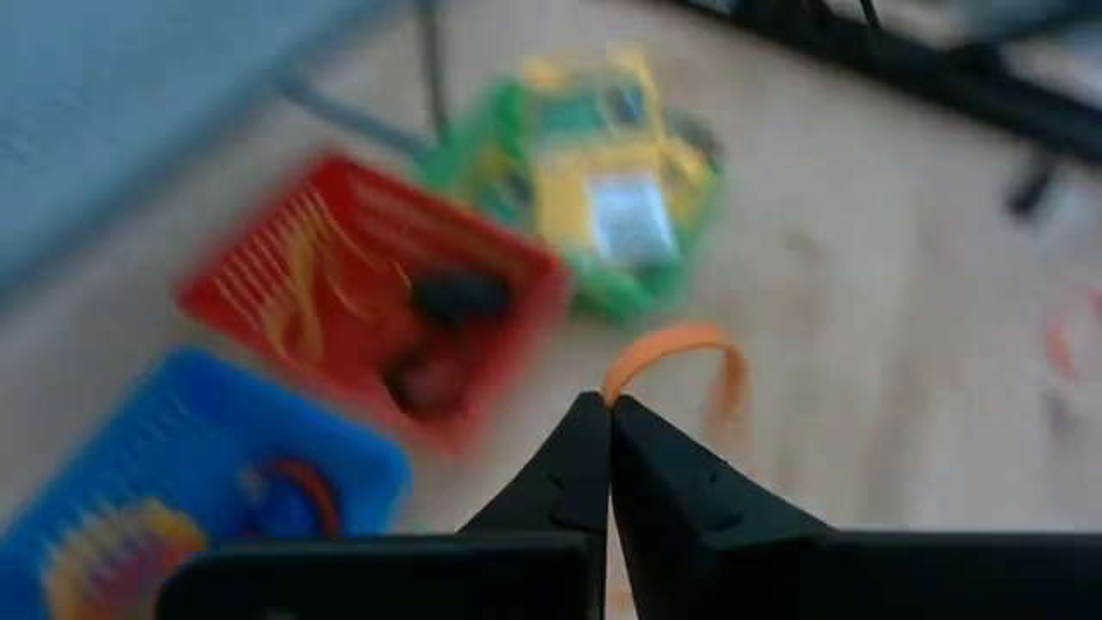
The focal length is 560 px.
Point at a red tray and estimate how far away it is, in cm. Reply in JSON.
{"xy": [300, 290], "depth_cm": 29.9}
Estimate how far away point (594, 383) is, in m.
0.308
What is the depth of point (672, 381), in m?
0.314
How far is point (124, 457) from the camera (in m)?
0.222
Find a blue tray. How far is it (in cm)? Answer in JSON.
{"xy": [204, 422], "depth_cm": 24.6}
